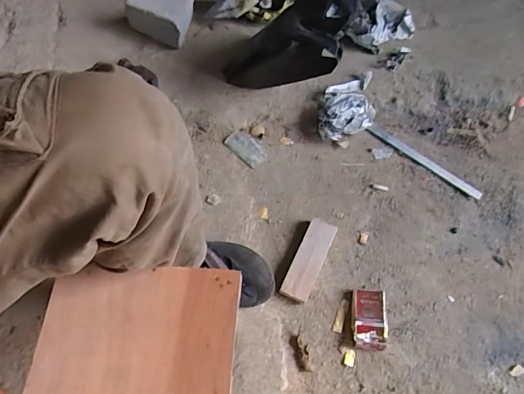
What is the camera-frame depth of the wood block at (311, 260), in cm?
77.9
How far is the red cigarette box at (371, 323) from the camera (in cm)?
74.1
